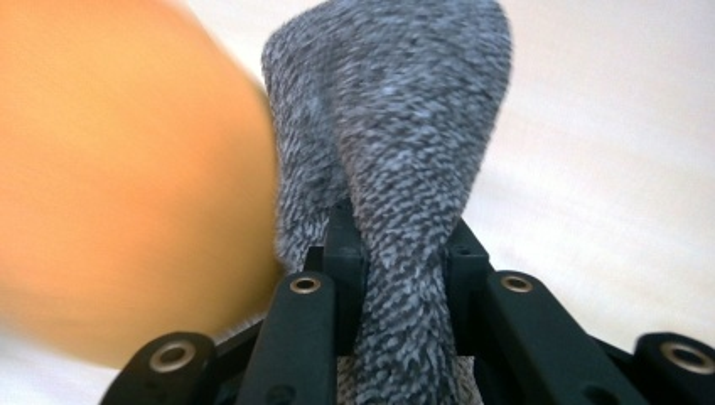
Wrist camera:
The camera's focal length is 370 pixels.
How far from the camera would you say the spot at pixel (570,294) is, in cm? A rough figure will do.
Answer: 18 cm
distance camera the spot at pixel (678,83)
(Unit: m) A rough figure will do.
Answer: 0.26 m
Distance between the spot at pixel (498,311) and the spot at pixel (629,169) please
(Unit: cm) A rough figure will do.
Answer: 21 cm
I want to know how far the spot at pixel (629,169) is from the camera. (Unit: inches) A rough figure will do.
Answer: 9 in
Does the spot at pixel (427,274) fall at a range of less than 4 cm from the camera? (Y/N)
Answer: N
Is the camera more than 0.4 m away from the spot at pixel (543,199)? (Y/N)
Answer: N
